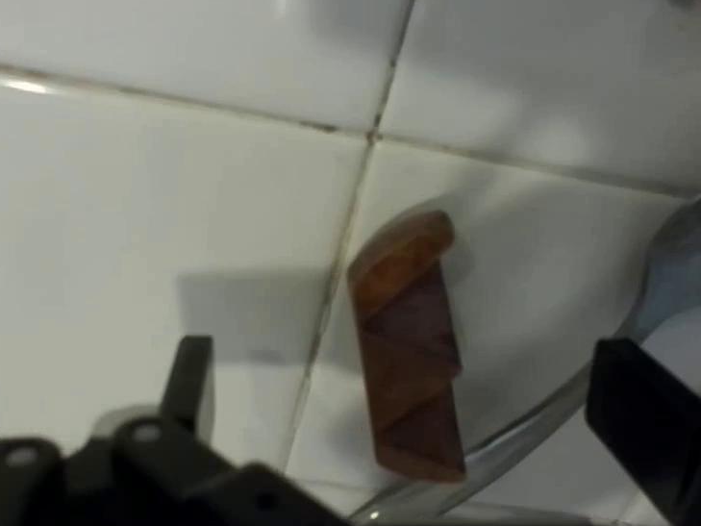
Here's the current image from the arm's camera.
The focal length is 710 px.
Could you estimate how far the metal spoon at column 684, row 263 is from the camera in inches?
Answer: 6.7
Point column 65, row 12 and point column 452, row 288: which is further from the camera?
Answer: point column 452, row 288
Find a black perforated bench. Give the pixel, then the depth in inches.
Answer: Can't see any black perforated bench
